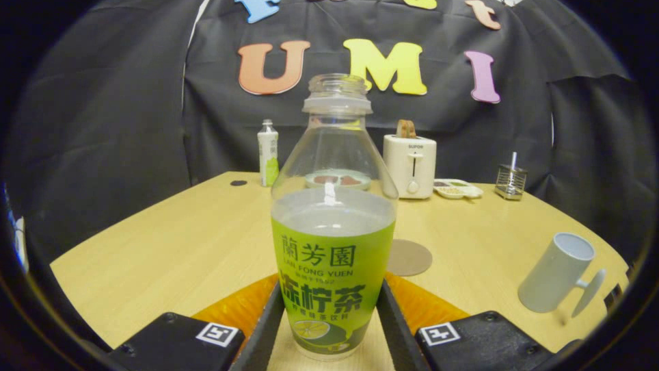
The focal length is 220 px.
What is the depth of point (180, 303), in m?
0.161
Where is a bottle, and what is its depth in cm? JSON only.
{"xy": [335, 192], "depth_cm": 9.1}
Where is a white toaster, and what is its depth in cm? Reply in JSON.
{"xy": [407, 152], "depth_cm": 48.7}
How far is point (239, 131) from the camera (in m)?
0.789
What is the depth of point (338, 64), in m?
0.739
